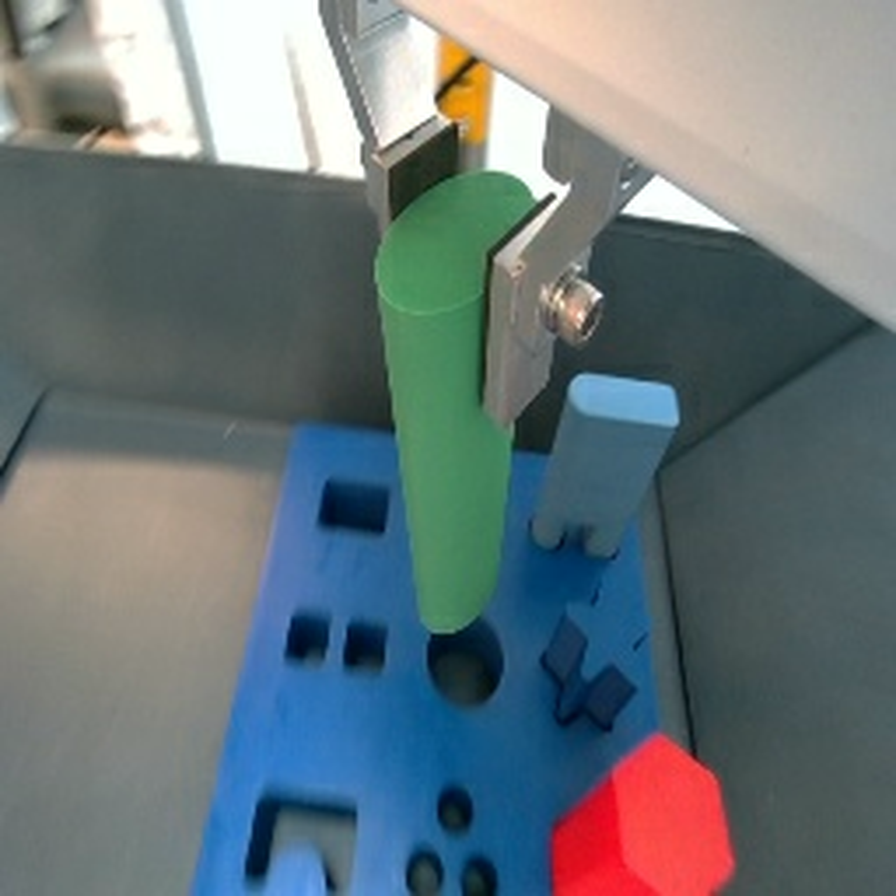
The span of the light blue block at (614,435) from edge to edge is 5.3 cm.
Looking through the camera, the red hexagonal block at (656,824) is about 18.2 cm away.
